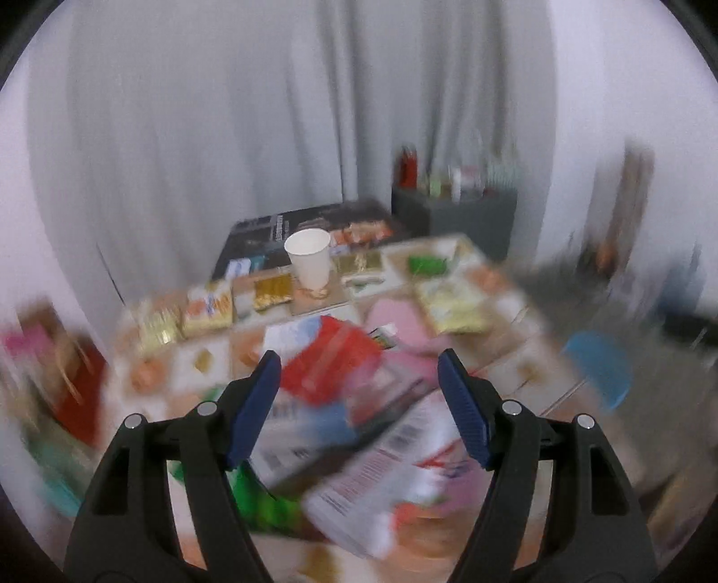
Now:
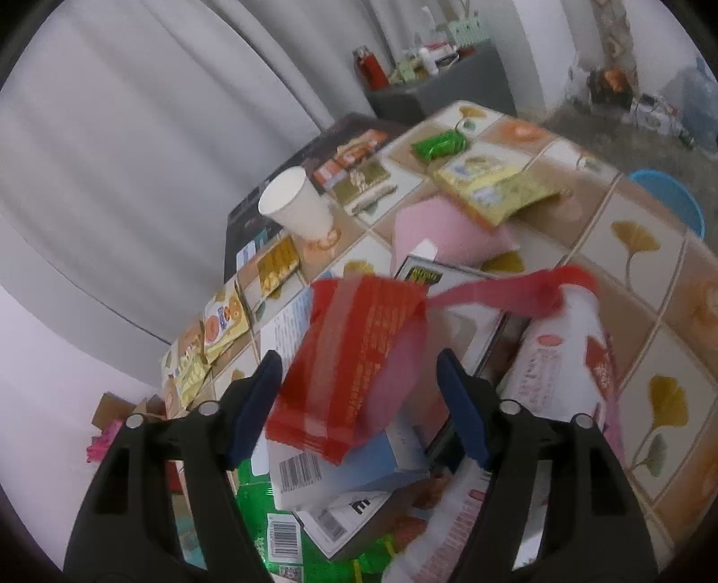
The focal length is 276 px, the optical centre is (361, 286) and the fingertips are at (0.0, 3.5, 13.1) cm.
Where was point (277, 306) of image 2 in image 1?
[261, 321]
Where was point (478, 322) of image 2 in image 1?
[403, 379]
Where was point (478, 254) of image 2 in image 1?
[420, 345]
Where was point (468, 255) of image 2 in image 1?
[414, 343]
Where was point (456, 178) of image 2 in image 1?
[427, 294]
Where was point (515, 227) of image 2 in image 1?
[450, 339]
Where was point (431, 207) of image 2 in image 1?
[403, 305]
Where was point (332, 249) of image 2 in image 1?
[320, 301]
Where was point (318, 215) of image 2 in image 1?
[322, 273]
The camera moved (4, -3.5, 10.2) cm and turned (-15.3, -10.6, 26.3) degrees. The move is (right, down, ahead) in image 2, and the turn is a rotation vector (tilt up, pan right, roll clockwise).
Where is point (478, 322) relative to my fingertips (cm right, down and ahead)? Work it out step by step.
In image 1: (403, 379)
Lens distortion: small
Corrected for the turn = (403, 379) rotated by (15.3, 10.6, -26.3) degrees = (474, 267)
Parallax in y = 267 - 322 = -55 px
Pixels from centre = 267 - 286 = -19 px
Depth = (focal length · move down - pixels from centre · move ahead) / parallax = (276 · (-3.5) - (-19) · 10.2) / (-55) = (-966 - (-193.8)) / (-55) = -772.2 / (-55) = 14.0 cm
Right of the camera ≈ 6.3 cm
Down from the camera ≈ 2.0 cm
From the fingertips = (right, down, depth) - fingertips = (6.3, 2.0, 14.0) - (0.0, 3.5, 13.1) = (6.3, -1.5, 0.9) cm
Would the fingertips close on that exact spot? no
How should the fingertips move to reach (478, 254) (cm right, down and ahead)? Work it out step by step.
In image 1: (420, 345)
Lens distortion: too large to triangulate
Estimated depth ≈ 20.8 cm
Right of the camera ≈ 9.4 cm
Down from the camera ≈ -2.6 cm
From the fingertips = (right, down, depth) - fingertips = (9.4, -2.6, 20.8) - (0.0, 3.5, 13.1) = (9.4, -6.1, 7.7) cm
Would the fingertips close on that exact spot? no
